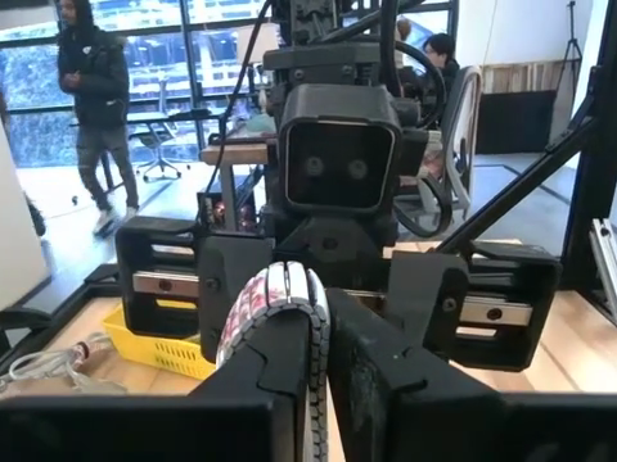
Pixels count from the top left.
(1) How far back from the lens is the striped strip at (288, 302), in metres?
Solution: That's 0.088 m.
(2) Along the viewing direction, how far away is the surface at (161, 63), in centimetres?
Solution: About 420.9 cm.
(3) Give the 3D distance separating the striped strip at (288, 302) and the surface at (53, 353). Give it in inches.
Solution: The distance is about 19.2 in.
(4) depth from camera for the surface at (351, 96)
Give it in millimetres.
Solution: Close to 177 mm.
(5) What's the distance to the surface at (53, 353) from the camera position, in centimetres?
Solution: I'd say 45.8 cm.
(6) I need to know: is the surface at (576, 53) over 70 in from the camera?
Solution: yes
